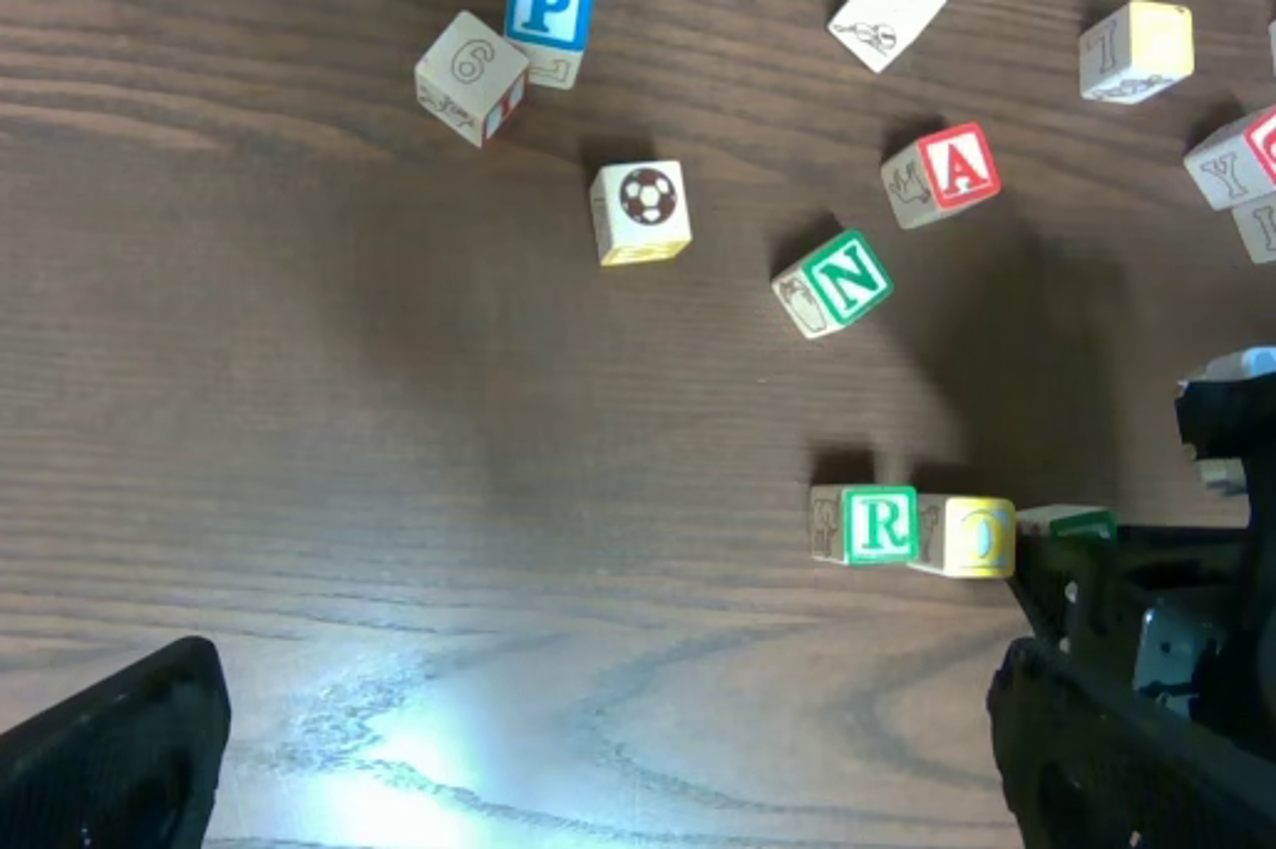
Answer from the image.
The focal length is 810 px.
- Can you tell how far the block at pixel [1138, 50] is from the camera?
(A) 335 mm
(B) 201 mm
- A
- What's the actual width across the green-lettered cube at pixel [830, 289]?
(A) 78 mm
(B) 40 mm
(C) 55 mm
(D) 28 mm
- B
